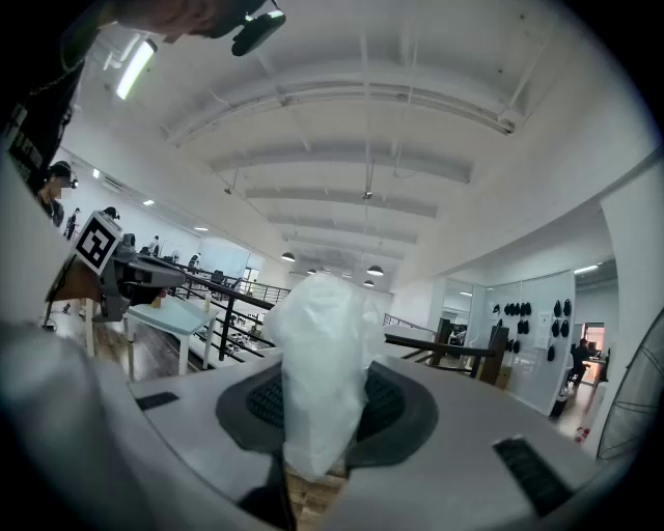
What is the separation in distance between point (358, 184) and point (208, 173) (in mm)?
3925

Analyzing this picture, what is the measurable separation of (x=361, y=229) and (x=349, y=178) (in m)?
2.168

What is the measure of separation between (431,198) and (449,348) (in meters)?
3.137

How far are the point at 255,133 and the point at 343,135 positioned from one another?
5.242 feet

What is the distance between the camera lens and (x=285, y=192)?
4.050 m

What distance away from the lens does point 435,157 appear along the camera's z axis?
6.350 ft

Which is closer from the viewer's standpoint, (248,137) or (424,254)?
(248,137)

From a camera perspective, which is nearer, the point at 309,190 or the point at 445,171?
the point at 445,171

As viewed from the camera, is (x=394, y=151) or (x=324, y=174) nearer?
(x=394, y=151)

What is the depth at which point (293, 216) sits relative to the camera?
5.422 metres

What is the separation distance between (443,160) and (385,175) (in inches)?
43.88

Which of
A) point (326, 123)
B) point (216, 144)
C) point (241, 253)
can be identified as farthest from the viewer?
point (241, 253)

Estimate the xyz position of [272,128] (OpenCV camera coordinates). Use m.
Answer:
(-1.010, -2.391, 2.033)

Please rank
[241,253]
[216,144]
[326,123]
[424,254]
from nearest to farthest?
[326,123]
[216,144]
[424,254]
[241,253]

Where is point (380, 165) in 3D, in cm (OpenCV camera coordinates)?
(81.0, -174.5, 229.9)

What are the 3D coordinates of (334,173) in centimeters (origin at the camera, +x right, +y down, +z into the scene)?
(5.4, -202.8, 303.5)

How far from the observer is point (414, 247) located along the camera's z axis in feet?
16.419

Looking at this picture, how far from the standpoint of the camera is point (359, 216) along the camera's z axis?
177.23 inches

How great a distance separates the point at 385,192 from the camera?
3.266 meters

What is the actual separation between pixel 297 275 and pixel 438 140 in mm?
7083

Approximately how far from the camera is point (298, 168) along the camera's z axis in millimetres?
3060

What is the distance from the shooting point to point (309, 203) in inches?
173.65

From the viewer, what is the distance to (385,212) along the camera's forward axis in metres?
3.929
